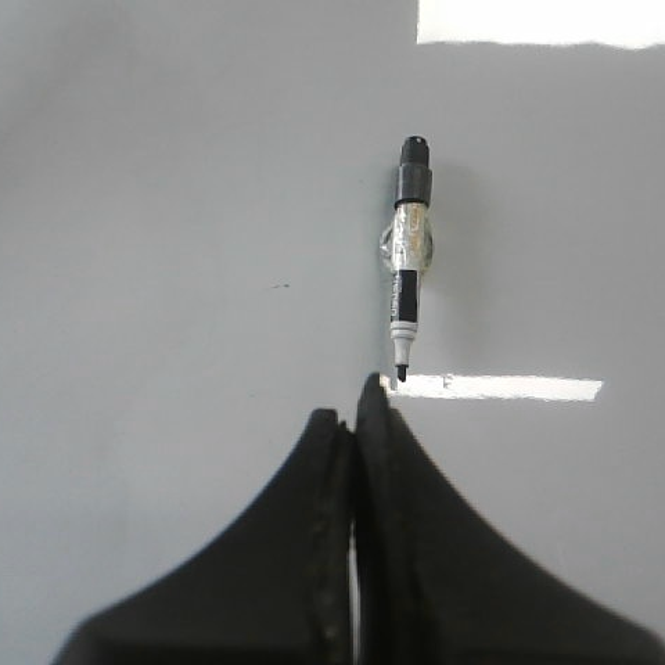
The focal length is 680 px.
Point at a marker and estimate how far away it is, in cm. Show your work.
Location: (408, 236)
Endpoints: (408, 139), (408, 366)
Apparent size = 366 − 139 = 227 px
Actual size ≈ 12.7 cm
Distance from the camera = focal length × actual size ÷ apparent size = 680 × 12.7 ÷ 227 = 38.0 cm
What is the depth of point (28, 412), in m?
0.358
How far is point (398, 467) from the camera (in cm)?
9.8
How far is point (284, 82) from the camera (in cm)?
40.4
